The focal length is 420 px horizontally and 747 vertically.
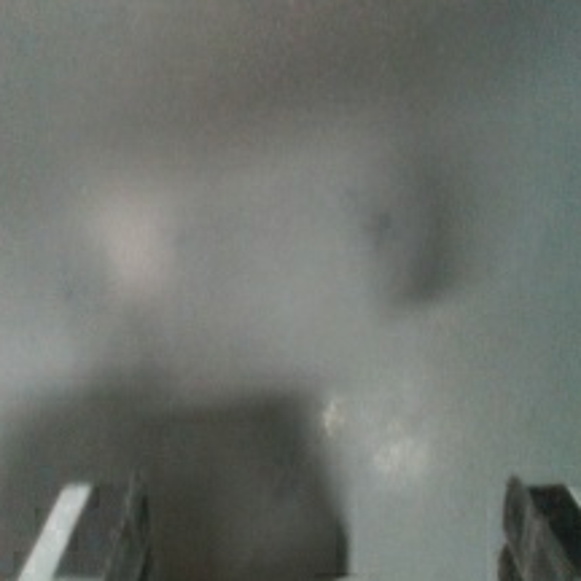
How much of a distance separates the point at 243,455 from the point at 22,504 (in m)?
0.051

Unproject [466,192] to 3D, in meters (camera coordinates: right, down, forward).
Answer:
(0.041, -0.013, 0.097)

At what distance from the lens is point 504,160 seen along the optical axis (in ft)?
0.318

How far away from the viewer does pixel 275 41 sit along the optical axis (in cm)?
8.4

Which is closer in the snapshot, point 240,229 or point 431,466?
point 240,229

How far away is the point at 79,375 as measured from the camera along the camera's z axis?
0.309 ft

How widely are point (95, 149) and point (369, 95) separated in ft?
0.183

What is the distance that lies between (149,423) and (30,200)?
0.118 ft

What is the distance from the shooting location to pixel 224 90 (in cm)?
8.5

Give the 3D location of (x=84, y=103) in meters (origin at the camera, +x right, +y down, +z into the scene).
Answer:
(-0.039, -0.020, 0.082)

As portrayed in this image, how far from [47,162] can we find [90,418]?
0.033m

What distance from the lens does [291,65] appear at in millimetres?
86

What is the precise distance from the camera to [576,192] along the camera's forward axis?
0.101 meters

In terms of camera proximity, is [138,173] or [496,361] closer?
[138,173]

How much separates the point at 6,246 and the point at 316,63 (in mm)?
65

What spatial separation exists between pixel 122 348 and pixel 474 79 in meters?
0.084

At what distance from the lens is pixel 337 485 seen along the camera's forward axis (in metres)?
0.111

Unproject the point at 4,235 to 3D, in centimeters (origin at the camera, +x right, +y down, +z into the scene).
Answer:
(-5.7, -0.6, 8.6)

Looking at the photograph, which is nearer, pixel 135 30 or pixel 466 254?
pixel 135 30

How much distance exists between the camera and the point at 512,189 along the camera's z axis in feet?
0.324

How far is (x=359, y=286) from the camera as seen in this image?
99 millimetres
